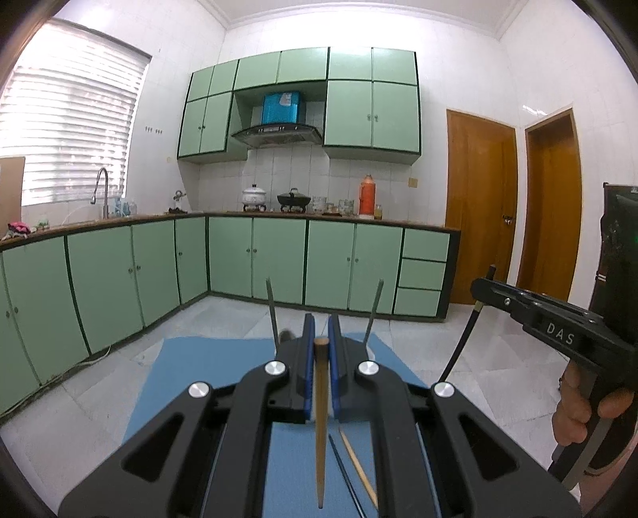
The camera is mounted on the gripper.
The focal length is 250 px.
Can you tell if the blue mat seen at (191, 370) is more than 0.81 feet away from the camera?
yes
How far is the red thermos seen at (366, 195) from where the picture was taken (feet)? Tell me briefly.
Close to 6.0 feet.
Is it the wooden chopstick seen at (359, 466) or the spot at (477, 377) that's closer to the camera? Tell me briefly.
The wooden chopstick seen at (359, 466) sits closer.
is the spot at (434, 136) closer than 9.6 feet to the camera
yes
Measure how far the red thermos seen at (366, 195) and the blue mat seen at (191, 370) are from each other. Report lengths in feet. Tell me briefly.
Around 5.5 feet, point to point.
what is distance of the spot at (362, 123) to the camera
Report lengths in feet. Tell me briefly.
Depth: 5.7 feet.
Tell me which of the spot at (327, 345) and the spot at (240, 269) sits nearer to the lens. Tell me briefly.
The spot at (327, 345) is the nearer one.
From the camera, how far is the spot at (122, 204) (feet)? Tell me briefly.
Maybe 4.9 feet.
